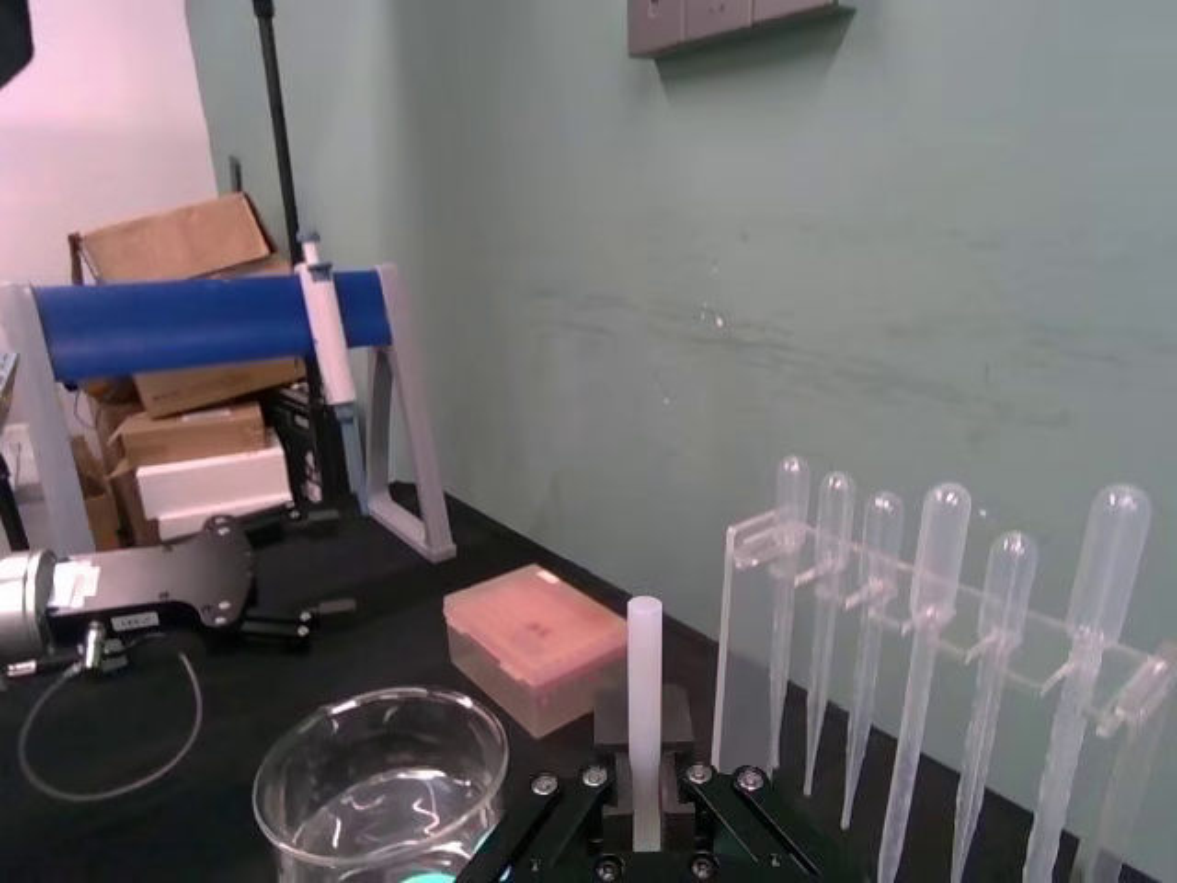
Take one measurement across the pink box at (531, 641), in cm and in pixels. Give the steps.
Real size ≈ 9.4 cm
Opposite edges: (486, 690), (579, 591)
Size in the image = √((579 − 486)² + (690 − 591)²) = 136 px
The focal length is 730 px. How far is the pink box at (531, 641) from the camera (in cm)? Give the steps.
Distance = focal length × real size ÷ size in the image = 730 × 9.4 ÷ 136 = 50.5 cm
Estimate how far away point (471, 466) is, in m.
1.380
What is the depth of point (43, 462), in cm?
49.7
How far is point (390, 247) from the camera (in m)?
1.437
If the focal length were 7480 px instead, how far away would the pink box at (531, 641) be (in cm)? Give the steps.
Distance = focal length × real size ÷ size in the image = 7480 × 9.4 ÷ 136 = 517.0 cm
